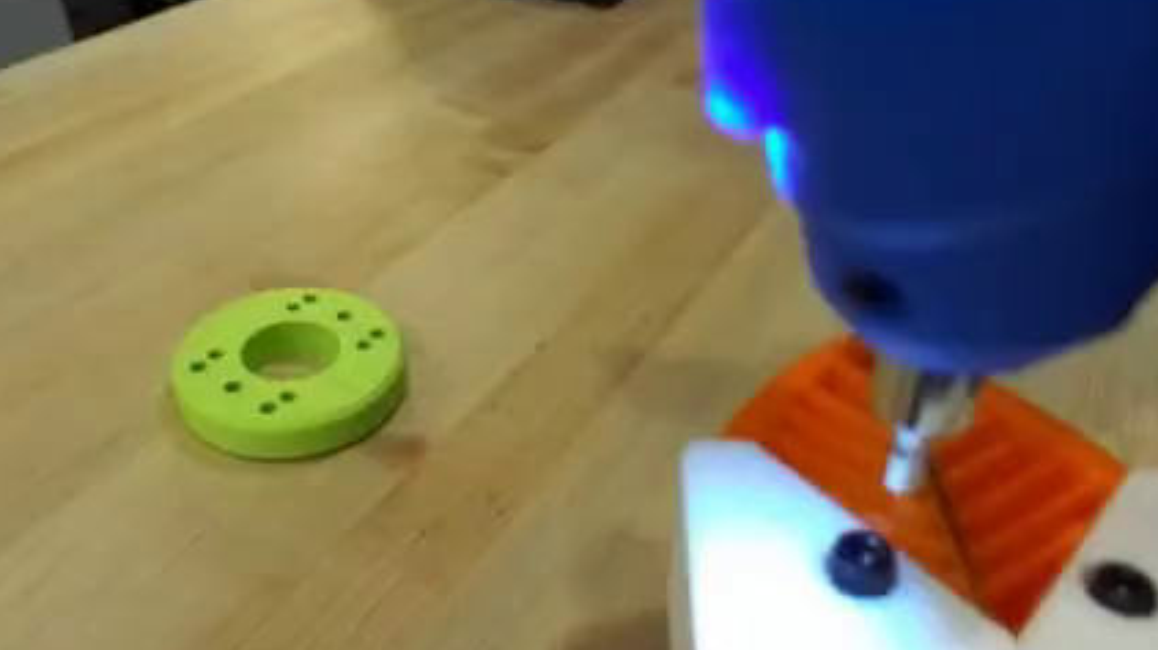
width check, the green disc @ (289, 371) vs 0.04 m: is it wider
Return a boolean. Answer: True
